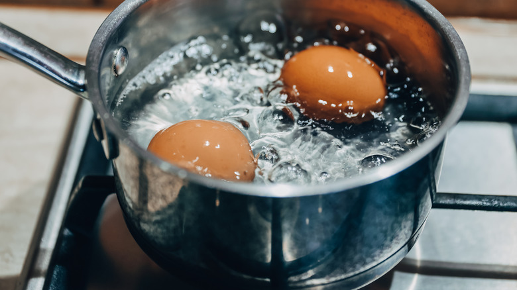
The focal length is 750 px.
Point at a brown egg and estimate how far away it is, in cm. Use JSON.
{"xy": [207, 149], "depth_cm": 35.7}
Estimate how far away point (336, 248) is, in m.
0.328
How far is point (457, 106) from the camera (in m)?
0.323
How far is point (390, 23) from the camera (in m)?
0.410
